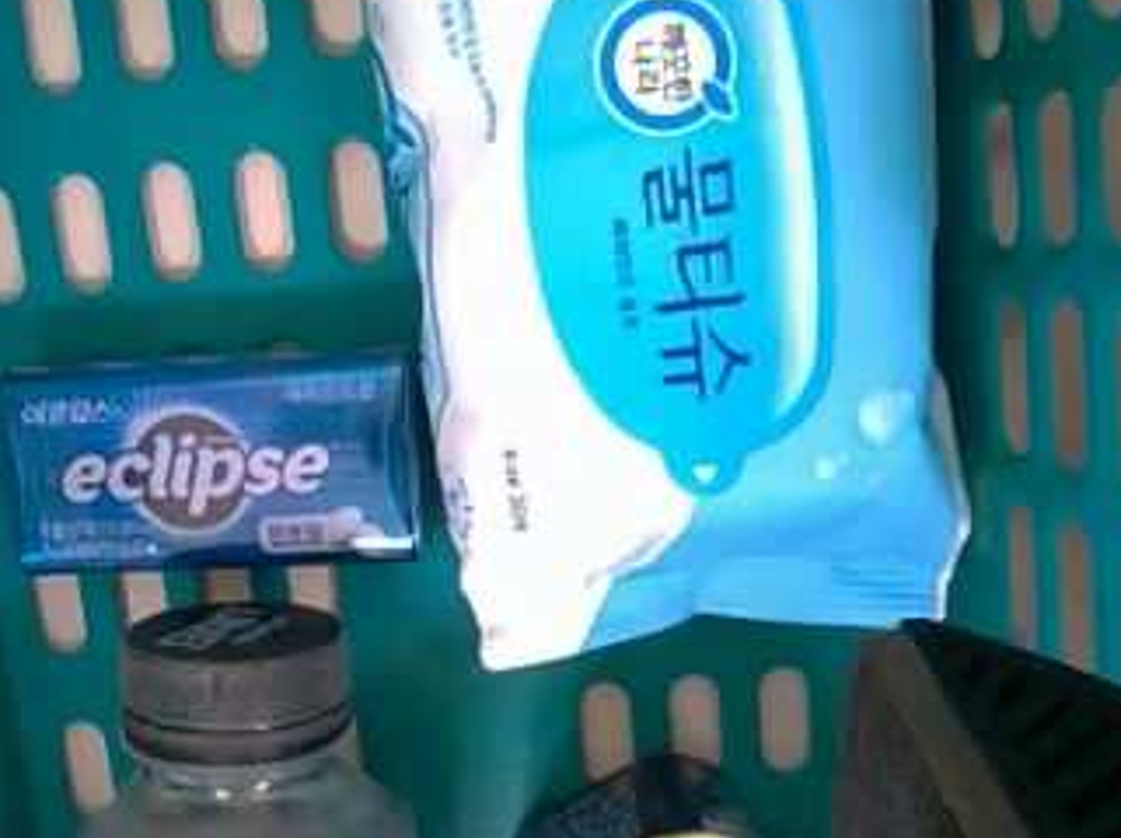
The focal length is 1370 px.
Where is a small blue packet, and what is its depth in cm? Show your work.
Pixel: (221, 459)
Edges: (11, 472), (415, 456)
Apparent span = √((415 - 11)² + (472 - 456)²) = 404 px
Actual span ≈ 7.5 cm
Depth = focal length × actual span / apparent span = 1370 × 7.5 / 404 = 25.4 cm
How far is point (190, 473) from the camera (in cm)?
24.7
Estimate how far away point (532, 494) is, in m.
0.220
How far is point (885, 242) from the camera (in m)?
0.204
